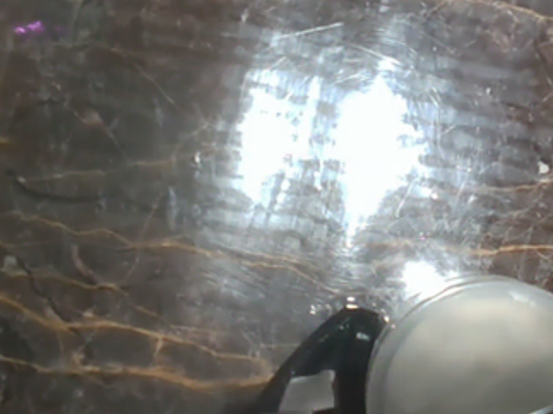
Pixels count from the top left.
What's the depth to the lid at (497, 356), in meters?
0.19
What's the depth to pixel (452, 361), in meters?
0.19
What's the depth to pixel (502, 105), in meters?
0.28
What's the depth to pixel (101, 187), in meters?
0.29
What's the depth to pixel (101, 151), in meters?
0.29
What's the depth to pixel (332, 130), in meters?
0.28
